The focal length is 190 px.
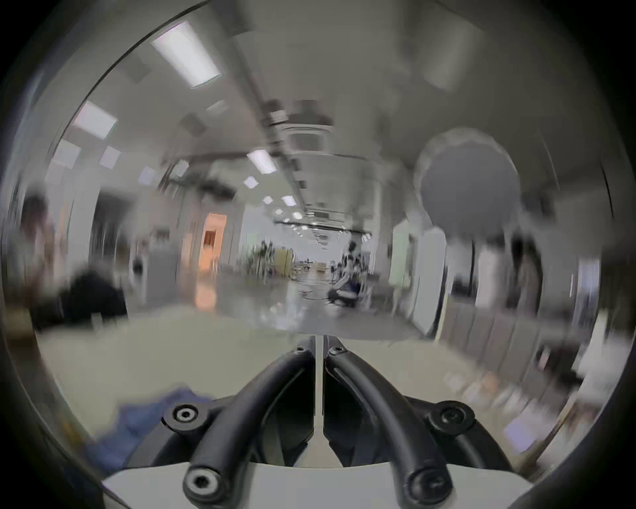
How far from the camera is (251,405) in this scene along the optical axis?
0.181 ft

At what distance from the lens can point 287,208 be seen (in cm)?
253.8

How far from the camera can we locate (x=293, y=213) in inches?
99.55
